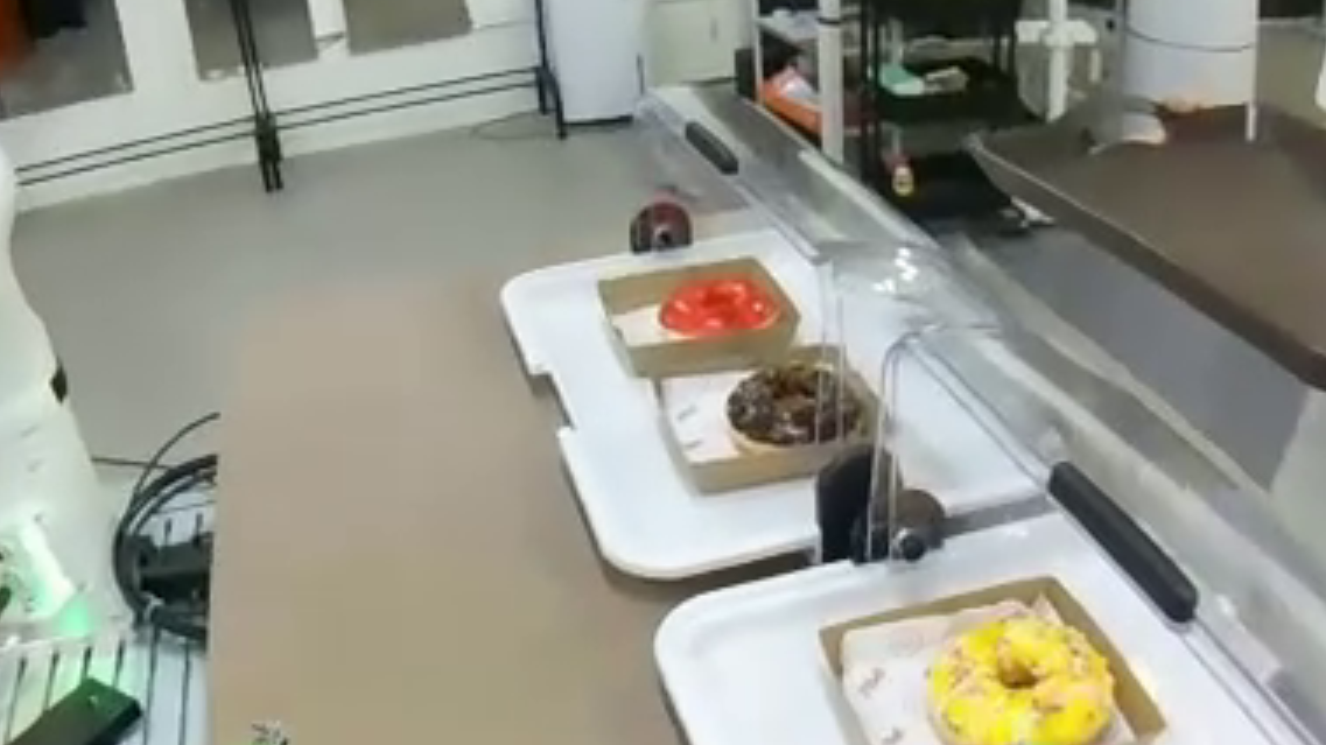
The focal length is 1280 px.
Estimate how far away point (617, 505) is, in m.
0.77
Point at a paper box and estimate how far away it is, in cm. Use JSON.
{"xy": [876, 655], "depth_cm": 61.5}
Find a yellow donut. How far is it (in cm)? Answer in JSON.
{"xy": [1016, 680], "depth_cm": 59.0}
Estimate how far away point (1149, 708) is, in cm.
54.6
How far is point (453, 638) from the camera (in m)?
0.69
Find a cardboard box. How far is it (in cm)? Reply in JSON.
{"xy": [635, 295], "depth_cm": 101.4}
